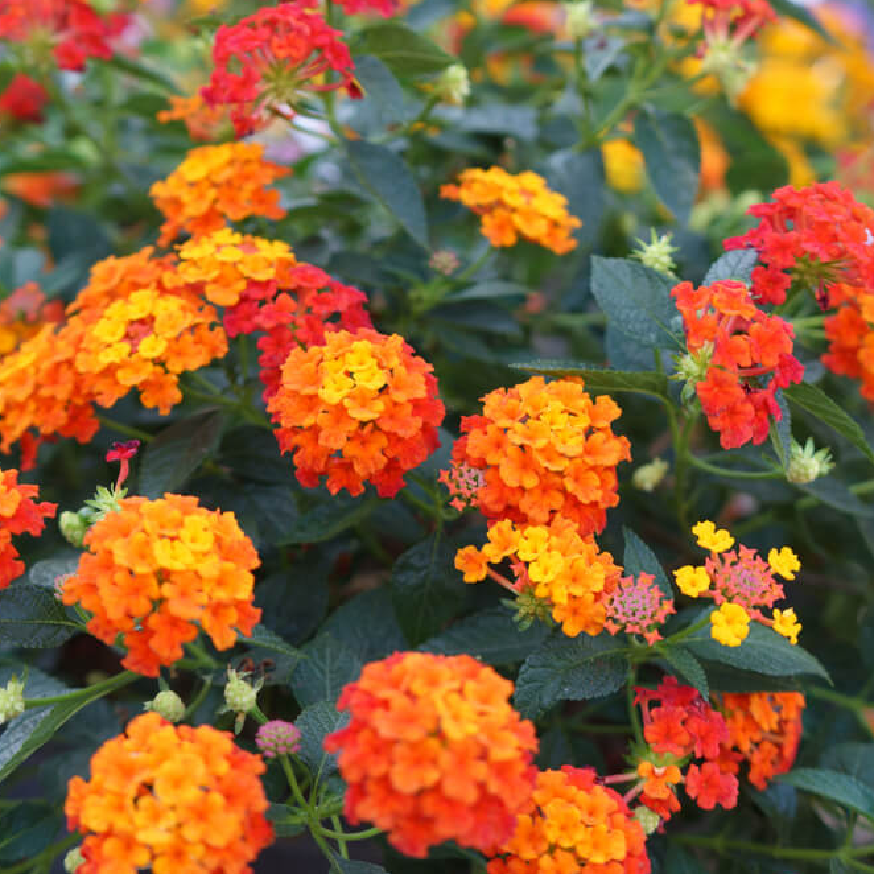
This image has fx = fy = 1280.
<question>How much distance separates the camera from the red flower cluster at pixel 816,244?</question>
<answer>27.7 centimetres.</answer>
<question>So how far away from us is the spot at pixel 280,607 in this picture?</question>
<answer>31.3 centimetres.</answer>
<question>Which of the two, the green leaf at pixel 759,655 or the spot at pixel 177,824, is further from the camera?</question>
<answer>The green leaf at pixel 759,655.</answer>
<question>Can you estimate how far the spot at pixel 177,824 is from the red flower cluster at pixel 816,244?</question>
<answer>18.0 centimetres.</answer>
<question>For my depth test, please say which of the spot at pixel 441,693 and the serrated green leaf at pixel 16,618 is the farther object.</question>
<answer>The serrated green leaf at pixel 16,618.</answer>
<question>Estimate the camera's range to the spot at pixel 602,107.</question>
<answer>37.4 centimetres.</answer>
